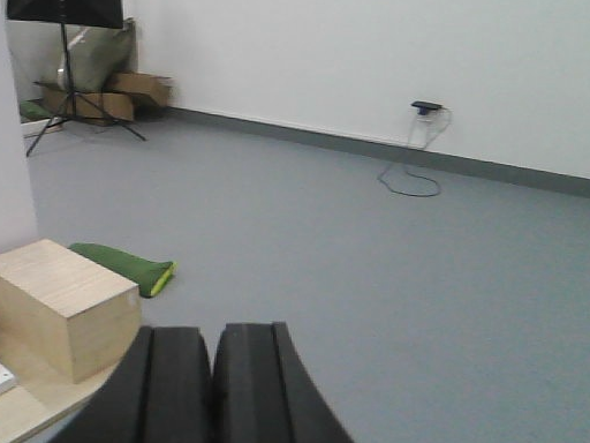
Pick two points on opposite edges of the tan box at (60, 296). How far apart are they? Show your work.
Physical span ≈ 29.6 cm
Edge pixels: (27, 344), (86, 259)
Span in pixels = √((86 - 27)² + (344 - 259)²) = 103 px
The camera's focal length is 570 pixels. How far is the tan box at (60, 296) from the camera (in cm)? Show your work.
Depth = focal length · physical span / span in pixels = 570 · 29.6 / 103 = 163.8 cm
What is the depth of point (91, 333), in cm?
152.4
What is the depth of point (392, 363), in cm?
164.1
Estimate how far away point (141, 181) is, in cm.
320.5
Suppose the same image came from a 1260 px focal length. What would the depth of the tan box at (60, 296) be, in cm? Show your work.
Depth = focal length · physical span / span in pixels = 1260 · 29.6 / 103 = 362.1 cm
